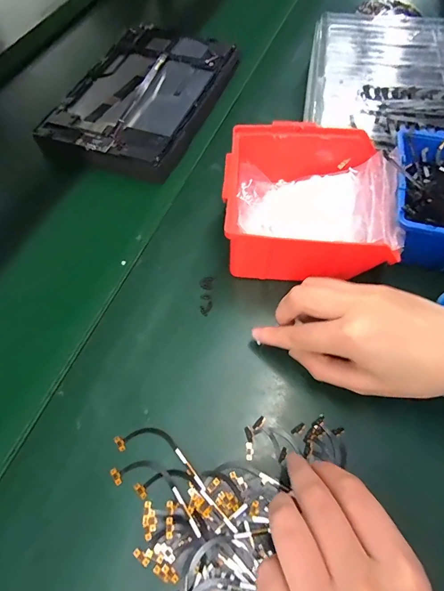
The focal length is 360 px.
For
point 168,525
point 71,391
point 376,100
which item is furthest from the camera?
point 376,100

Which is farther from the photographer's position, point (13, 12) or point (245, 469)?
point (13, 12)

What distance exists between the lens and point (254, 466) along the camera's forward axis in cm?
23.9

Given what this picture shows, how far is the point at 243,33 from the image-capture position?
4.187 feet

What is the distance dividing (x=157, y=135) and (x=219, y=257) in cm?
15.9

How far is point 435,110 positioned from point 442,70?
7.5 centimetres

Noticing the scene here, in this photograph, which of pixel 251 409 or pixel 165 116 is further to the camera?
pixel 165 116

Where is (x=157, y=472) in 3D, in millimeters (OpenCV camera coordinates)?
(-43, 119, 239)

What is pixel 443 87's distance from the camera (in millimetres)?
361

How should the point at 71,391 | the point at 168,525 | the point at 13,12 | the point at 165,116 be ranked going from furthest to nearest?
the point at 13,12 > the point at 165,116 > the point at 71,391 > the point at 168,525

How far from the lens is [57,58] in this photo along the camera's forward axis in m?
1.244

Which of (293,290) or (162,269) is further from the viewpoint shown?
(162,269)

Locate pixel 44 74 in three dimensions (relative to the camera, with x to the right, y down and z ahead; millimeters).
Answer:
(-626, -779, 1262)

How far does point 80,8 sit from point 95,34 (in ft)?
0.258

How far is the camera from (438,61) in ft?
1.274

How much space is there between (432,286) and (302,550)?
24.6 cm

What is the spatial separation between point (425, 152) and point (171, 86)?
289 millimetres

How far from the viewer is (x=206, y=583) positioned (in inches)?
8.13

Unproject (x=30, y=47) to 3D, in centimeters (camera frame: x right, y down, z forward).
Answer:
(-64.1, -83.1, 119.6)

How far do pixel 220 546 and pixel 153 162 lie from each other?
324 millimetres

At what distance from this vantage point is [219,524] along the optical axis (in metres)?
0.221

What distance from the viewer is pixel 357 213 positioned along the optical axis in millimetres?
303

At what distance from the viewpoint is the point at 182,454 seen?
0.798 feet
